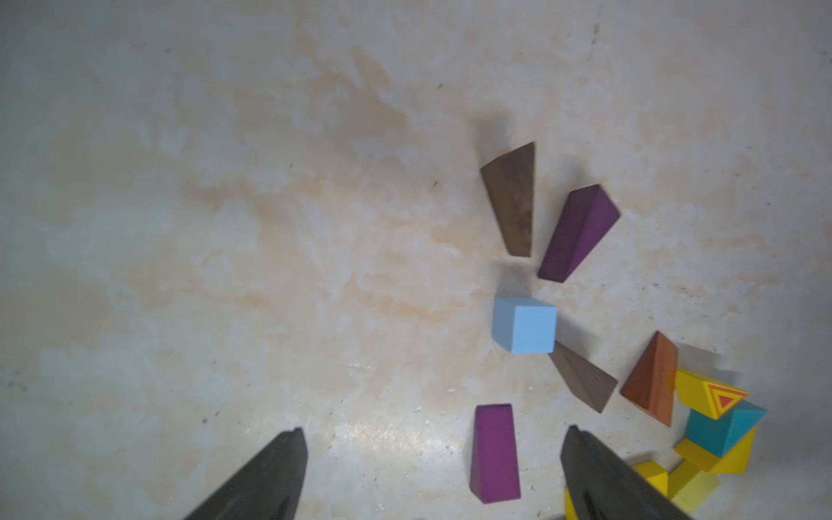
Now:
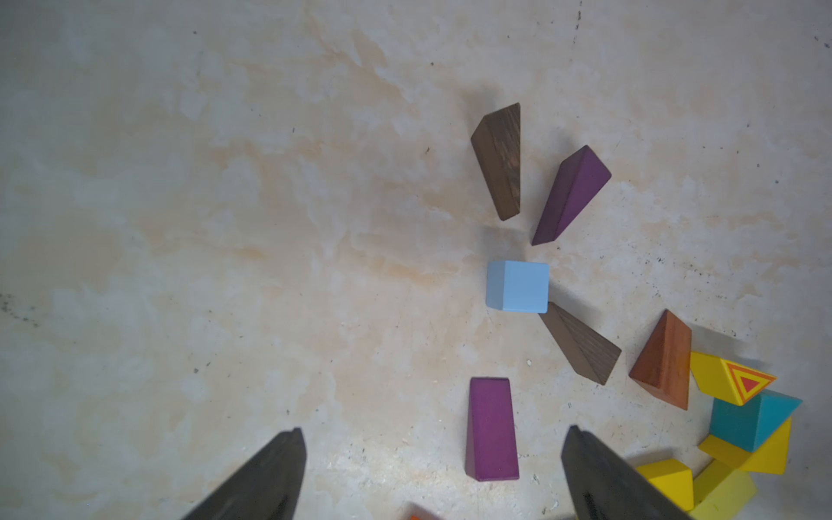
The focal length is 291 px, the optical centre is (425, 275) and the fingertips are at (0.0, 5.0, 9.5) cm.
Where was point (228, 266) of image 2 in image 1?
[228, 315]
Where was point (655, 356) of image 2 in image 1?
[645, 378]
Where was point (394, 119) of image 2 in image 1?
[400, 149]
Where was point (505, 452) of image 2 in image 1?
[508, 468]
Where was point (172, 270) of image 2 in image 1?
[168, 323]
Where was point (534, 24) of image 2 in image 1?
[549, 39]
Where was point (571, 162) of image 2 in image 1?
[582, 200]
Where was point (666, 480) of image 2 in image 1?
[658, 479]
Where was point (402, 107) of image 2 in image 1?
[408, 136]
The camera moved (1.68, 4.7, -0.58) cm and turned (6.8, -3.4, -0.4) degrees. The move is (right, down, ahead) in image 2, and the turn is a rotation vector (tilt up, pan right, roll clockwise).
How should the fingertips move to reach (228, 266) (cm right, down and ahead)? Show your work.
In image 1: (228, 315)
Lens distortion: small
Corrected for the turn = (228, 315) rotated by (-6.8, 3.4, 0.4) degrees = (248, 347)
Disparity in y = 347 - 266 = 81 px
Pixels from centre = 347 - 275 = 72 px
Depth = (focal length × move down - pixels from centre × move ahead) / disparity = (291 × 4.7 - 72 × (-0.58)) / 81 = (1367.7 - (-41.76)) / 81 = 1409.46 / 81 = 17.4 cm
Right of the camera = (x - centre x) × depth / focal length = (228 - 425) × 17.4 / 291 = -11.8 cm
Down from the camera = (y - centre y) × depth / focal length = (266 - 275) × 17.4 / 291 = -0.5 cm
From the fingertips = (right, down, depth) - fingertips = (-11.8, -0.5, 17.4) - (0.0, 5.0, 9.5) = (-11.8, -5.5, 7.9) cm
Between the fingers? no
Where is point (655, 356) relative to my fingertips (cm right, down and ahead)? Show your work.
In image 1: (645, 378)
Lens distortion: small
Corrected for the turn = (645, 378) rotated by (-6.8, 3.4, 0.4) degrees = (686, 427)
Disparity in y = 427 - 356 = 71 px
Pixels from centre = 427 - 275 = 152 px
Depth = (focal length × move down - pixels from centre × move ahead) / disparity = (291 × 4.7 - 152 × (-0.58)) / 71 = (1367.7 - (-88.16)) / 71 = 1455.86 / 71 = 20.5 cm
Right of the camera ≈ 16.1 cm
Down from the camera ≈ 5.3 cm
From the fingertips = (right, down, depth) - fingertips = (16.1, 5.3, 20.5) - (0.0, 5.0, 9.5) = (16.1, 0.3, 11.0) cm
Between the fingers? no
